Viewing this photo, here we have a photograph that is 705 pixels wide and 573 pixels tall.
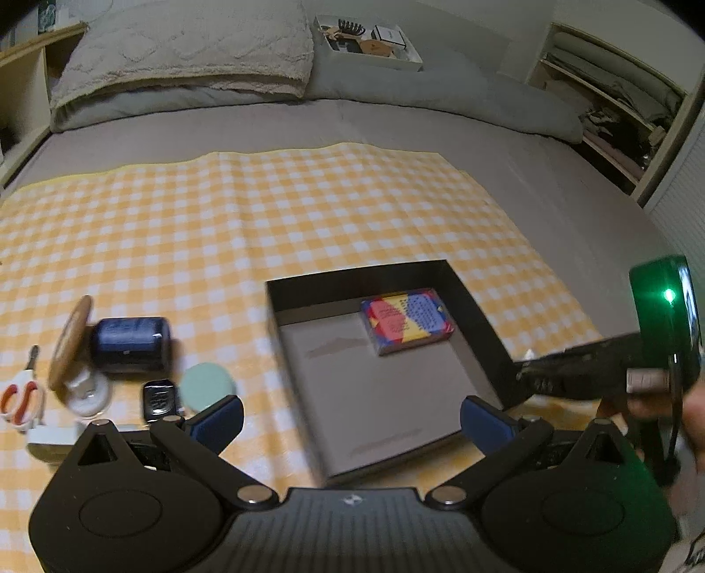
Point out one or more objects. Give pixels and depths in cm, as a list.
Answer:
- wooden lid (71, 344): 19.4 cm
- mint round lid (207, 384): 26.7 cm
- black key fob (159, 401): 24.6 cm
- dark blue jar (130, 340): 23.5 cm

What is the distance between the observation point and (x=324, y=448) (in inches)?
10.49

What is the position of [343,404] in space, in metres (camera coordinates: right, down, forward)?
(-0.007, 0.076, 0.295)

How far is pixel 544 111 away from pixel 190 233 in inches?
55.63

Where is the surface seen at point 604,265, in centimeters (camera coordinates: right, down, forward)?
(57.2, -12.6, 57.5)

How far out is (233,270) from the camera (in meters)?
0.37

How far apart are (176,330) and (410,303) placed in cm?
25.2

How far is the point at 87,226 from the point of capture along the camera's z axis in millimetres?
350

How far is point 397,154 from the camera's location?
63.4 cm

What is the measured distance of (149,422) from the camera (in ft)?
0.76

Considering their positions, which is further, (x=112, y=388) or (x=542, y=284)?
(x=542, y=284)

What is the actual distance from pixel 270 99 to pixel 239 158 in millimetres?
362

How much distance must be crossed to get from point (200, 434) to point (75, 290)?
1.128 ft

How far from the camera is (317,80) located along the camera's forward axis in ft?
2.41

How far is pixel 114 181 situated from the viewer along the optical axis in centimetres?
41.4

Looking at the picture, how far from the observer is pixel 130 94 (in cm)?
52.7

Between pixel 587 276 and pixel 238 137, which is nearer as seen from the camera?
pixel 587 276

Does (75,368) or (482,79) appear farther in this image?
(482,79)
